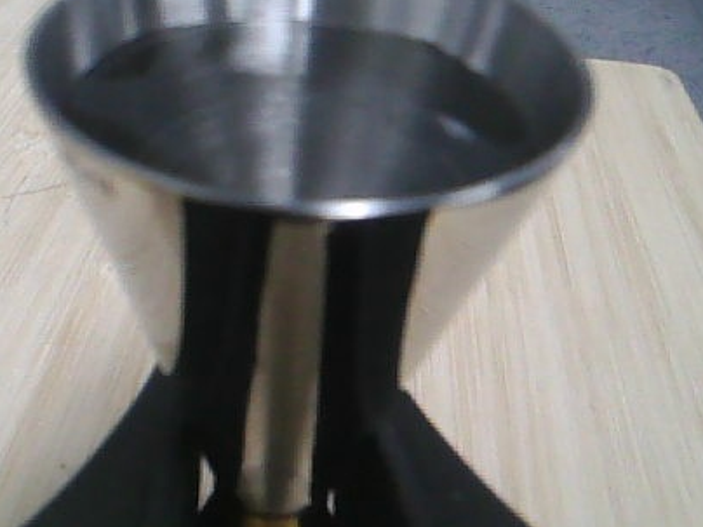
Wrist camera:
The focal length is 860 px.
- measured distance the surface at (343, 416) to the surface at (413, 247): 2.9 cm.
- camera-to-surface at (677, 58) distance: 38.8 cm.
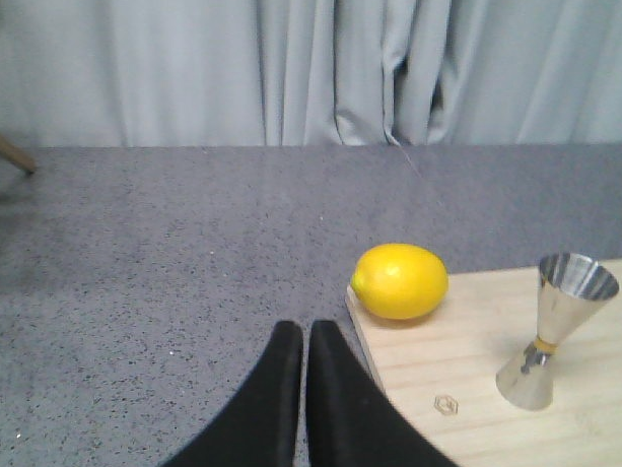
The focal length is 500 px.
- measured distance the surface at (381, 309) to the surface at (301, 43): 39.6 cm.
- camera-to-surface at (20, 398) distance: 37.4 cm.
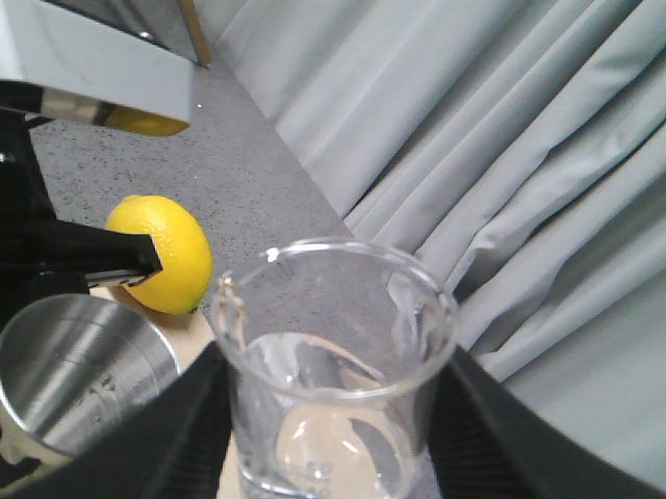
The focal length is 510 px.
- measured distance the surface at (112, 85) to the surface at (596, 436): 58.6 cm.
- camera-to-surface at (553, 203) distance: 53.2 cm.
